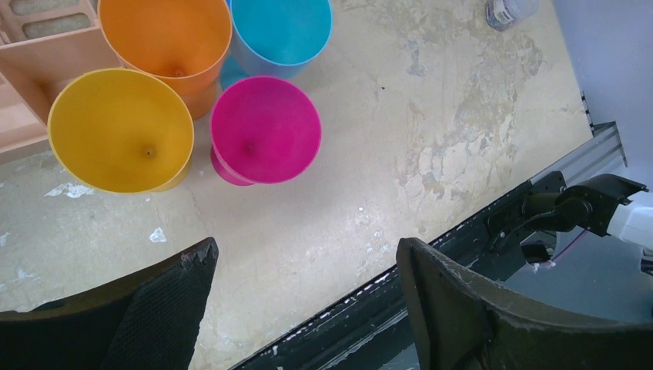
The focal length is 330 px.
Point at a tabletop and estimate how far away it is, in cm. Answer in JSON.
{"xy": [431, 116], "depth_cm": 50.7}
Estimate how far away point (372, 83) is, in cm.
47.1
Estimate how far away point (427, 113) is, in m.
0.51
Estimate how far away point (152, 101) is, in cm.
24.8
